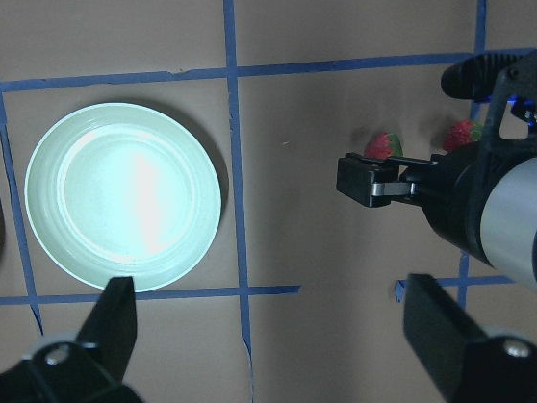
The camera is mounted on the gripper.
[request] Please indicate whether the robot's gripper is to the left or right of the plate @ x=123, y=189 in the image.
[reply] right
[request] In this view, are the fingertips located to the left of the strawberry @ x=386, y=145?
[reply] Yep
